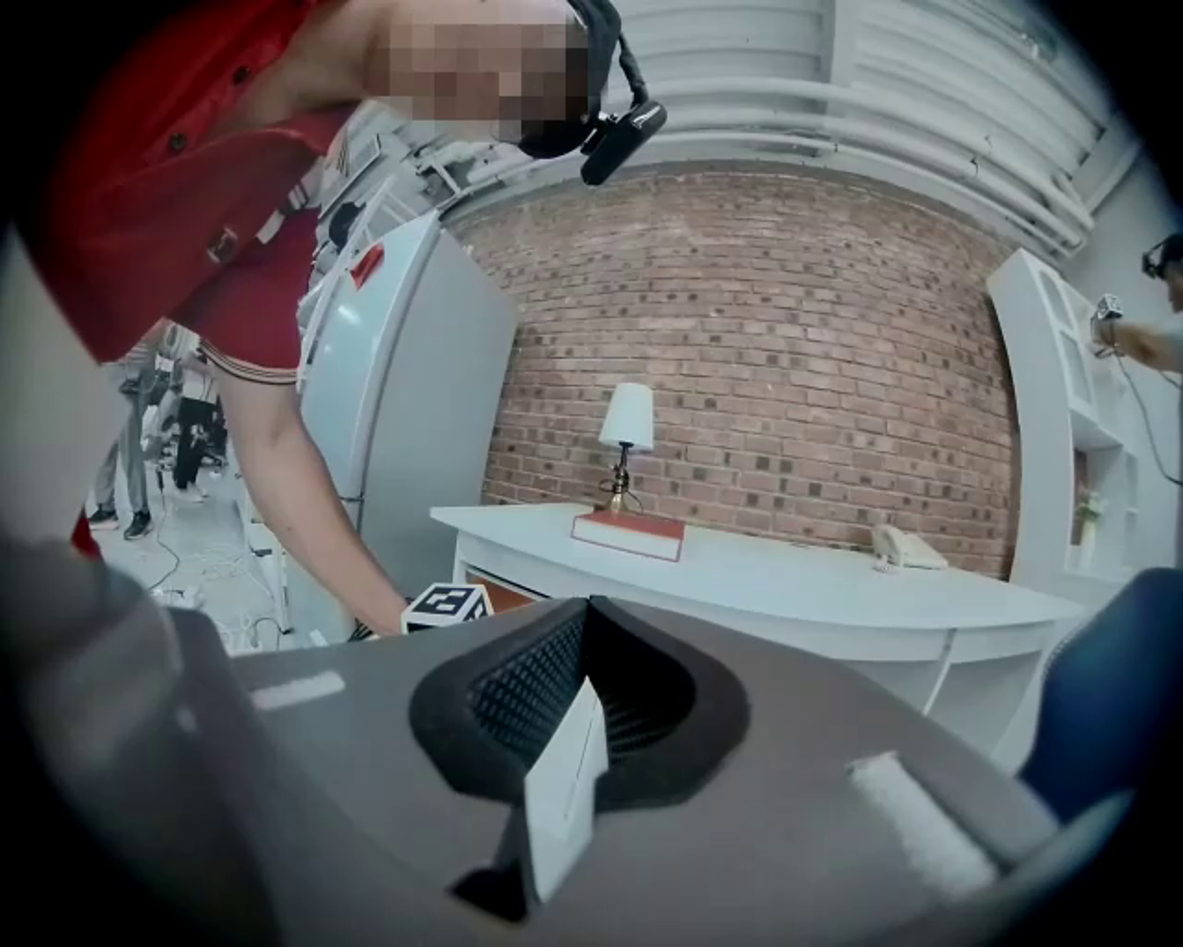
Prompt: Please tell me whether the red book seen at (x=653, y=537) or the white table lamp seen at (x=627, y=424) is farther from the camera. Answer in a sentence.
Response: In this photo, of the red book seen at (x=653, y=537) and the white table lamp seen at (x=627, y=424), the more distant one is the white table lamp.

